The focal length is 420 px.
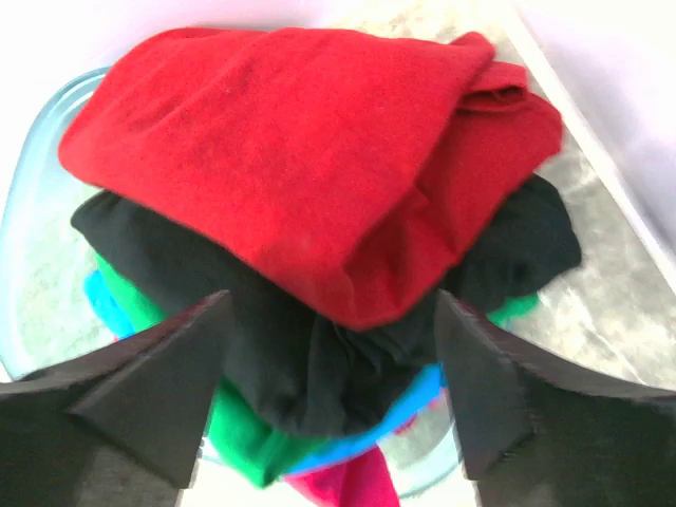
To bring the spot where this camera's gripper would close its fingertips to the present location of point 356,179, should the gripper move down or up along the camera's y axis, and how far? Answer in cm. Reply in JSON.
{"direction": "up", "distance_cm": 4.7}

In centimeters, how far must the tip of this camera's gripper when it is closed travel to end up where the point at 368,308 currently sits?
2.4

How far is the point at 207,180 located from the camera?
0.175m

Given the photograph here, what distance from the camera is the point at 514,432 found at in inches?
3.02

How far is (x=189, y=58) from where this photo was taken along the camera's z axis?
24.7cm

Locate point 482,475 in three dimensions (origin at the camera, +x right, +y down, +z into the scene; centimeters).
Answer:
(3.2, 5.2, 9.6)

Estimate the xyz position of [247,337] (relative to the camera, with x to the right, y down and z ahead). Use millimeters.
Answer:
(-43, 38, 182)

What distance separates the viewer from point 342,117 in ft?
0.615

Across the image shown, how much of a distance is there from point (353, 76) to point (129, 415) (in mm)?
176

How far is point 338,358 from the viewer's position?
0.559 ft

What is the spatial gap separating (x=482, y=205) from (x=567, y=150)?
0.506 feet

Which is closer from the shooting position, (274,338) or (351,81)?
(274,338)

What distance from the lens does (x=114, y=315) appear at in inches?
10.51

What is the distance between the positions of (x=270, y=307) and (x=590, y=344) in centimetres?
23.6

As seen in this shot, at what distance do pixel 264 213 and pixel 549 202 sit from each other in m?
0.144

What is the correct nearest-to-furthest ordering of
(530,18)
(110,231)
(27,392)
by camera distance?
(27,392) → (110,231) → (530,18)

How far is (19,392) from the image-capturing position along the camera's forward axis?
61mm

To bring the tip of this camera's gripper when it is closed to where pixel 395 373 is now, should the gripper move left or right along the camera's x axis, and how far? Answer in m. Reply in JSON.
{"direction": "right", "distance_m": 0.028}

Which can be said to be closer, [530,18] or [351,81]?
[351,81]

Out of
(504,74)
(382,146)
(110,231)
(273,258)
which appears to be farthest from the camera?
(110,231)

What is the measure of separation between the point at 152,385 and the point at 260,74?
176 millimetres

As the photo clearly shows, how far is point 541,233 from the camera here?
203 mm

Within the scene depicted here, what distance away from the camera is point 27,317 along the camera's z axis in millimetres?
396

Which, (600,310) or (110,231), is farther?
(600,310)

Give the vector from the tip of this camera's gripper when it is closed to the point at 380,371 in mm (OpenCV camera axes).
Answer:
(20, 34, 33)

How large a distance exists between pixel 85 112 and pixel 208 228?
167 mm

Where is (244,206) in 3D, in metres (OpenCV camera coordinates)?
(-0.040, -0.018, 0.163)
